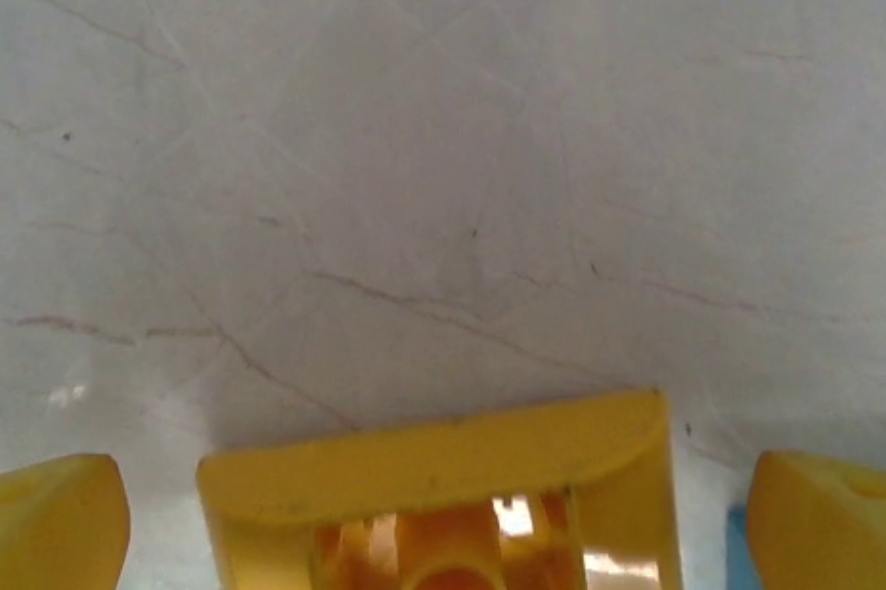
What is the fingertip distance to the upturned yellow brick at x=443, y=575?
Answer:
~1 cm
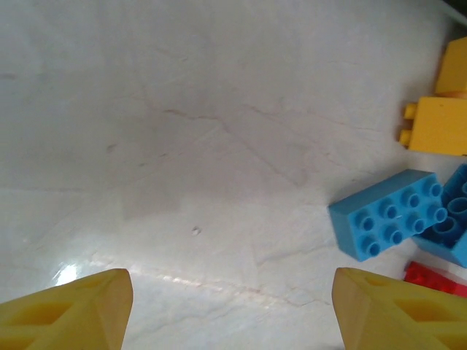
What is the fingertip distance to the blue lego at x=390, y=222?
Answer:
~12 cm
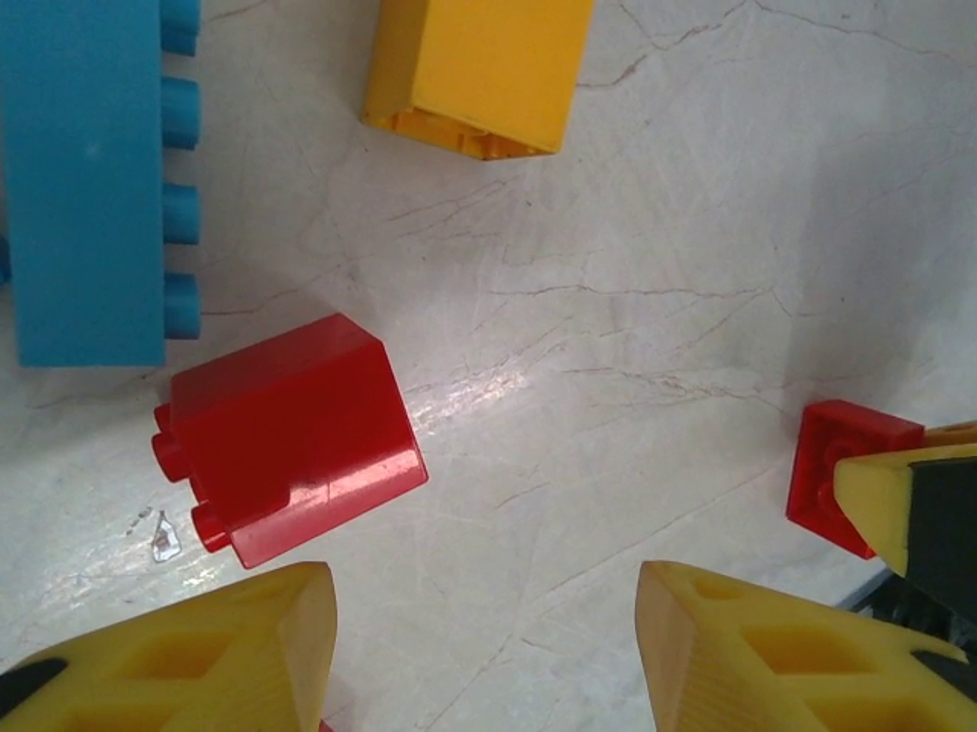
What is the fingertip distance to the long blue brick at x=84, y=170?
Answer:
~9 cm
